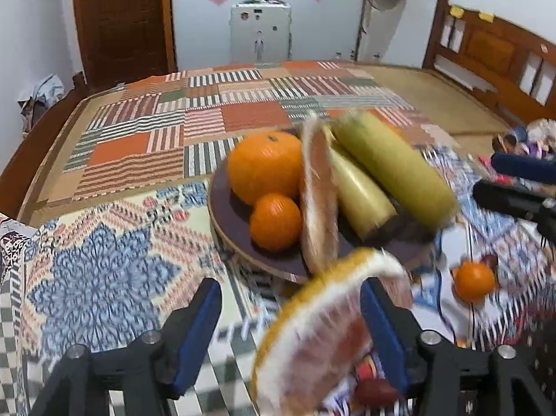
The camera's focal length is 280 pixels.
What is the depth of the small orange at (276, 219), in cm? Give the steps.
Real span ≈ 3.6 cm
Endpoints: (267, 249), (285, 196)
Span in the image = √((285 − 267)² + (249 − 196)²) = 56 px
Depth = focal length × real span ÷ span in the image = 280 × 3.6 ÷ 56 = 18.0 cm
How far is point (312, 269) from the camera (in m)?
0.153
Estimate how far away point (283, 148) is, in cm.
19.5
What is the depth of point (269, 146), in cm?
19.4
